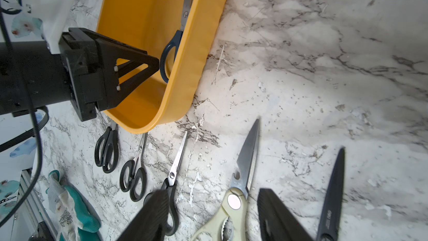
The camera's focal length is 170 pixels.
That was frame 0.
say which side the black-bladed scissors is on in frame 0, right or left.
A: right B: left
B: left
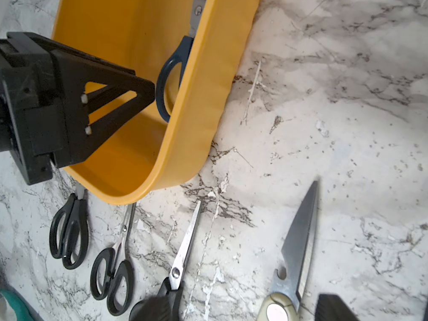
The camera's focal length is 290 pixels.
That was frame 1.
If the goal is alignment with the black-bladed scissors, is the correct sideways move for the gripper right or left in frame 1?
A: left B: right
A: left
